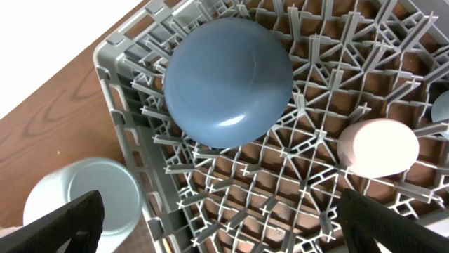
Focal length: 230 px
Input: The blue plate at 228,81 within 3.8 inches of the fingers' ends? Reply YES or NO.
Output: NO
